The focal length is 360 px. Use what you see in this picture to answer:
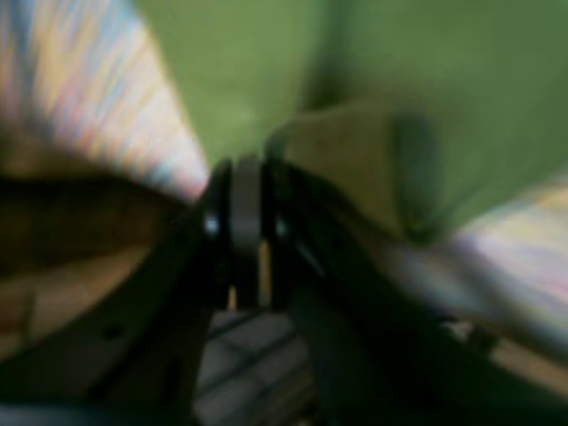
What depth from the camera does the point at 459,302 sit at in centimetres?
13.3

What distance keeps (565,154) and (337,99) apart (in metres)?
0.073

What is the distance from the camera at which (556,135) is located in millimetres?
110

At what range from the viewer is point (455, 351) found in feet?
0.184

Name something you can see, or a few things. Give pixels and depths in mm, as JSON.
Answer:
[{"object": "pastel tabletop", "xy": [555, 264], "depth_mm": 117}]

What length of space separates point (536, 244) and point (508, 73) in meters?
0.054

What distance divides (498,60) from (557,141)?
0.030 meters

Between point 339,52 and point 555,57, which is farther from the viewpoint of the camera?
point 339,52

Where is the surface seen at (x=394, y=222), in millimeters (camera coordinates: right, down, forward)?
(40, 3, 136)

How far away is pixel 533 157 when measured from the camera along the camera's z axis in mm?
115

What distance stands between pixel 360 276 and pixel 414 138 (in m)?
0.074

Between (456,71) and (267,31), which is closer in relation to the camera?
(456,71)

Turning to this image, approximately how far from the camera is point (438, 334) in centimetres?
5.9

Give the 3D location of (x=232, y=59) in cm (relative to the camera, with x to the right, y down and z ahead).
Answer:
(-2.6, -7.6, 17.5)

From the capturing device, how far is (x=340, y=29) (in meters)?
0.135

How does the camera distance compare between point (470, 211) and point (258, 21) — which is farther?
point (258, 21)

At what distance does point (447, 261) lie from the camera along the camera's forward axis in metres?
0.133

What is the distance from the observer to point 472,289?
13.2 cm
